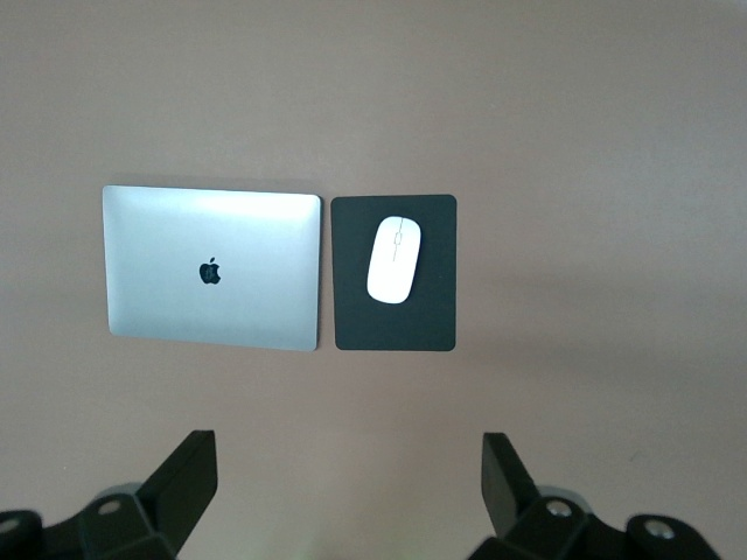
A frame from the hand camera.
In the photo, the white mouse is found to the right of the gripper.
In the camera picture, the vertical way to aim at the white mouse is up.
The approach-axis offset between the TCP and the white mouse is 42.3 centimeters.
